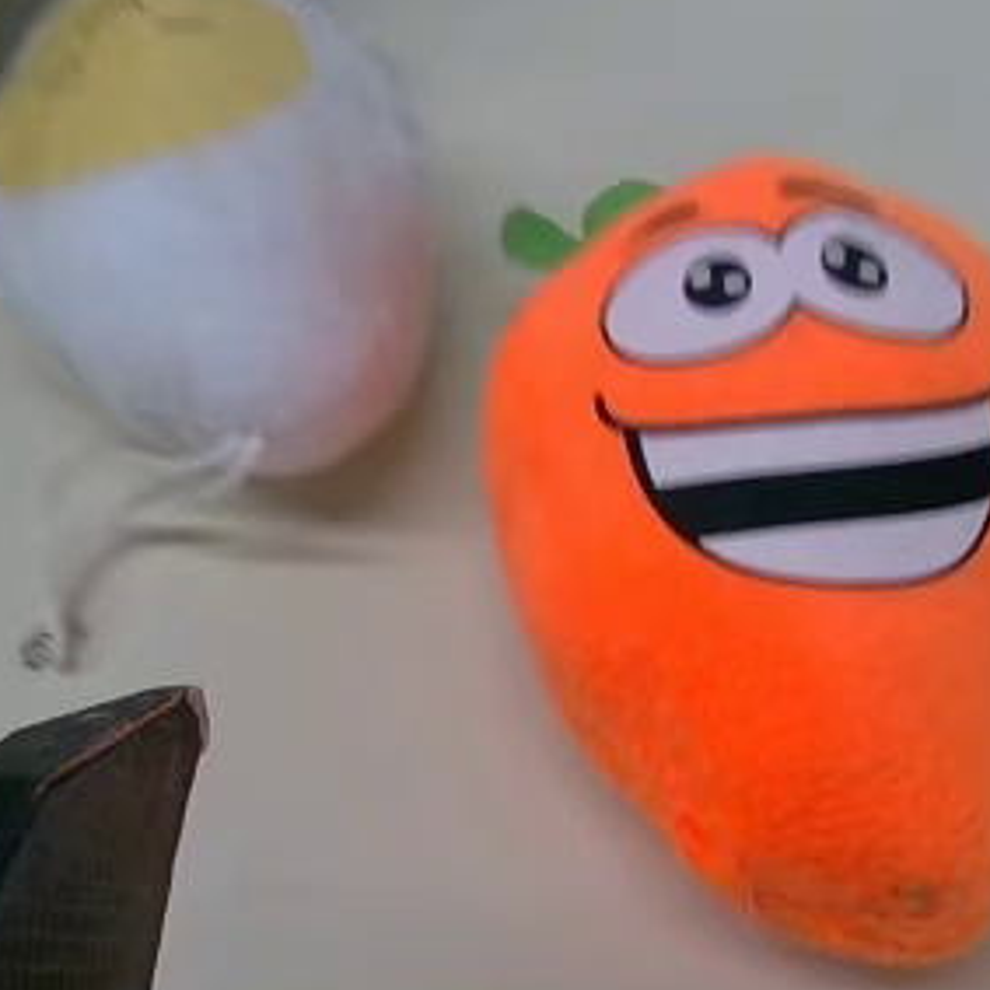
[request] If this photo were flipped horizontally, left to right, would the white egg-shaped plush be on the right or left side of the orange carrot plush toy?
[reply] Right.
[request] If the robot exchanged the positions of the orange carrot plush toy and the white egg-shaped plush, would the white egg-shaped plush appear on the left or right of the orange carrot plush toy?
[reply] Right.
